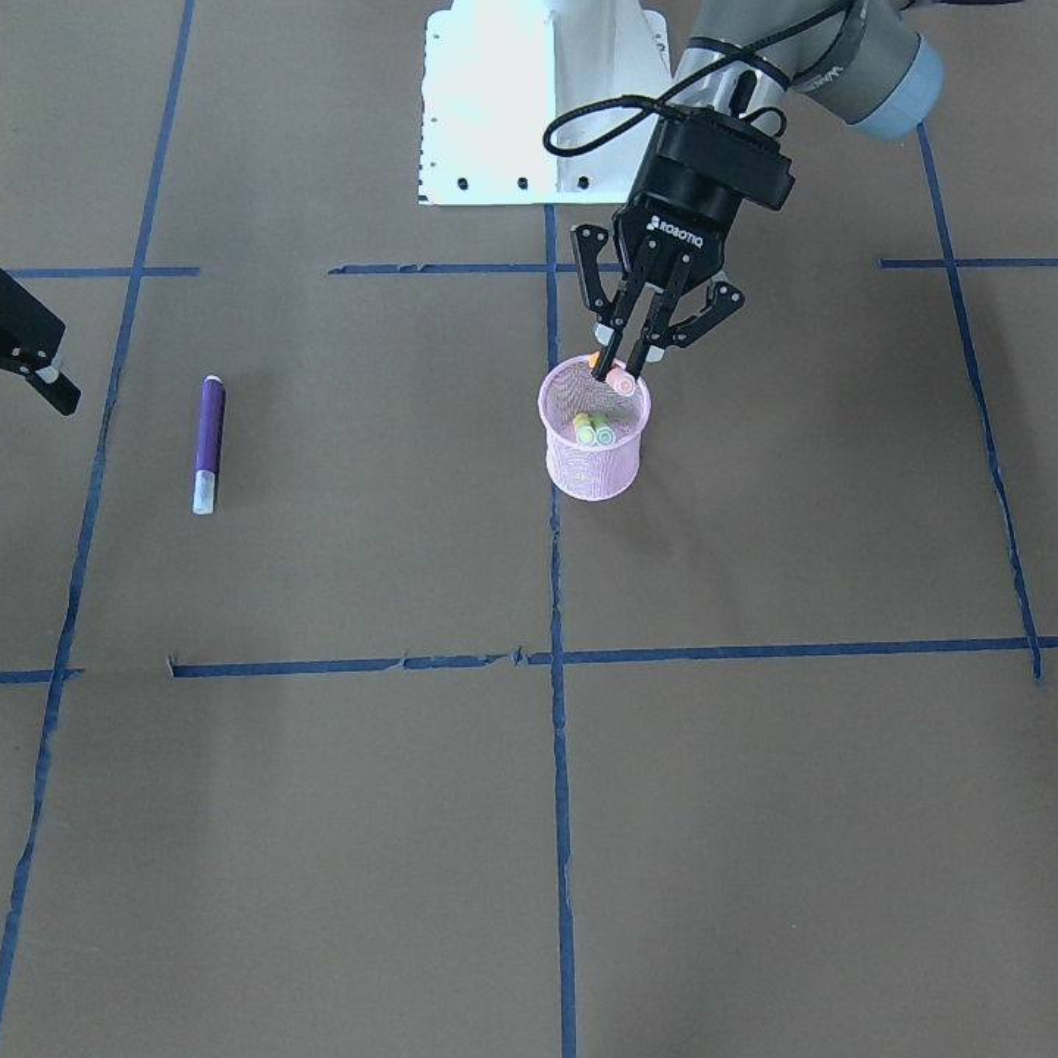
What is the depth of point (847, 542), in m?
0.89
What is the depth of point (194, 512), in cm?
87.2
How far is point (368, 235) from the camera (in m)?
1.01
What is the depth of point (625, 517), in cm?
88.7
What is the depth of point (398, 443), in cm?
91.3
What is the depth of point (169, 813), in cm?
77.4
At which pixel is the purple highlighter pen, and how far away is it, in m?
(212, 407), 0.905 m
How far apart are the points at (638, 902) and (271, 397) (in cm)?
54.5
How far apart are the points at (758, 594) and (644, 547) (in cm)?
10.6
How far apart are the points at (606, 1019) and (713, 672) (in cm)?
27.2
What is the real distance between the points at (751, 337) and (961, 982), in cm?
58.0
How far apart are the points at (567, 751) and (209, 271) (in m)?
0.58
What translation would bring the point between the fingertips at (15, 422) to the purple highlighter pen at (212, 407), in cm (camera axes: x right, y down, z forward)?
3.5, -3.9, 23.3
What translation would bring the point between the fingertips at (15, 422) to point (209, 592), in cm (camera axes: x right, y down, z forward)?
5.8, 12.3, 17.2
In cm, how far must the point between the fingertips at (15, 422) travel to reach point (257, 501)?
22.9
